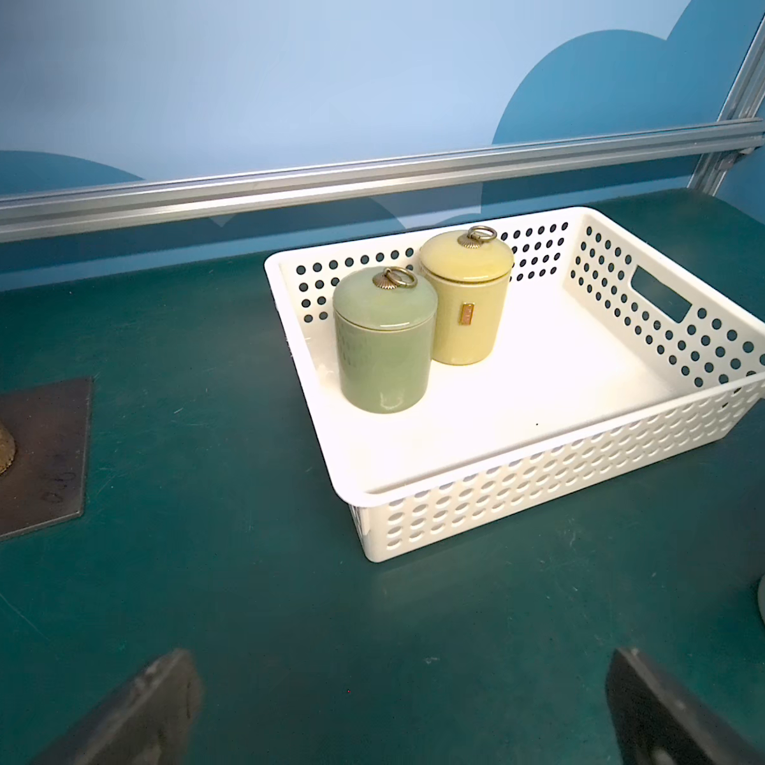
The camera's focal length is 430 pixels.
- Seen from the wrist camera, if a straight sideways move brings the gripper against the yellow canister at pixel <465, 259>, which side of the yellow canister at pixel <465, 259>, left or right, stays untouched?
- Right
- To grab the white perforated basket at pixel <605, 386>, should the gripper move toward the right or left side of the image?
- Right
